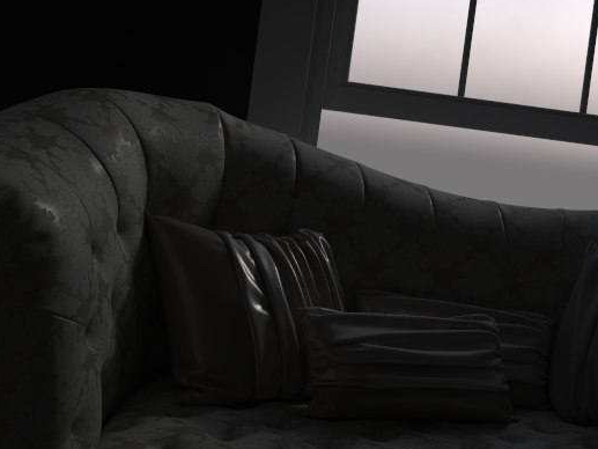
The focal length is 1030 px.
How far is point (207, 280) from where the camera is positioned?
2.43 metres

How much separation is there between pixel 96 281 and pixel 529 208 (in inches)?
56.1

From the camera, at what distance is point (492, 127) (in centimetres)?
345

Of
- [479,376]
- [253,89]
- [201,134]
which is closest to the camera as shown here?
[479,376]

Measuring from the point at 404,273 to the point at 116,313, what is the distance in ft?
2.83

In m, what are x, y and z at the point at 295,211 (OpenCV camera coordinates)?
(-0.01, -0.04, 2.81)

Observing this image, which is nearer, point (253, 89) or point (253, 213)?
point (253, 213)

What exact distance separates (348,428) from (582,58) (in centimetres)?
178

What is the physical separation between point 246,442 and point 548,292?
1.12 metres

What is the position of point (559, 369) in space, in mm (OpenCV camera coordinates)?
(686, 382, 2691)

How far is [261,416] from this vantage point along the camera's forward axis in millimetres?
2304

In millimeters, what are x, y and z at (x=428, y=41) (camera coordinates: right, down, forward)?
(442, -626, 3453)

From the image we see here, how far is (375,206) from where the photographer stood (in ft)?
9.39

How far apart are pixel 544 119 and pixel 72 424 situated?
207 cm

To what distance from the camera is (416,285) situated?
2816mm

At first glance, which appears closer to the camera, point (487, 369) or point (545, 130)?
point (487, 369)

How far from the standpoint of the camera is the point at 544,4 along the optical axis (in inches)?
135

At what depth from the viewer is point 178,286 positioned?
243 centimetres

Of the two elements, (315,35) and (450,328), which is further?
(315,35)

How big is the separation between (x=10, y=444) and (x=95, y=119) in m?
0.81

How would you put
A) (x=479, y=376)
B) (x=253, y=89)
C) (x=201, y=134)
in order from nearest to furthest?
(x=479, y=376) < (x=201, y=134) < (x=253, y=89)

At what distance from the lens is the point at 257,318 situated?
240 cm

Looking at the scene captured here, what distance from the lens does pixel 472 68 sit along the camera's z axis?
3458 millimetres
